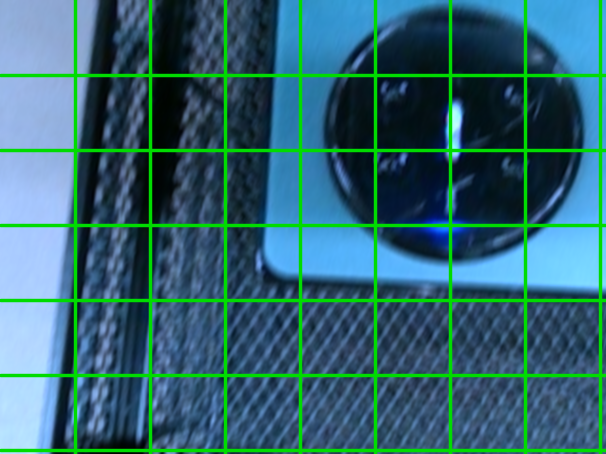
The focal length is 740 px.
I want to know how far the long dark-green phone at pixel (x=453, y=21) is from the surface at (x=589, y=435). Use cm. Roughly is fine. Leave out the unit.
18
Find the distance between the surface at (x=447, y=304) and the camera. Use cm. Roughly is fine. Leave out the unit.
27
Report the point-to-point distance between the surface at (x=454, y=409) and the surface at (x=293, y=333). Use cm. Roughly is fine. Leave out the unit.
7
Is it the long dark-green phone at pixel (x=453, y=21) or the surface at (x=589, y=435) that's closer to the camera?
long dark-green phone at pixel (x=453, y=21)
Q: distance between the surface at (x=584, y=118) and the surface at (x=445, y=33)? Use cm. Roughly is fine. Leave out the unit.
3
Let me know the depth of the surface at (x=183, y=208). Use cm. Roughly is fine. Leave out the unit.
17
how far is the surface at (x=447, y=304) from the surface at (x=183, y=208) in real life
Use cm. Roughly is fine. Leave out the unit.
13
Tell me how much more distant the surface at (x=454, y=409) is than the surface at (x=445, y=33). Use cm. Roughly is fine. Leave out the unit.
13
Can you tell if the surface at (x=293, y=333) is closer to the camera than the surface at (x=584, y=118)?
no
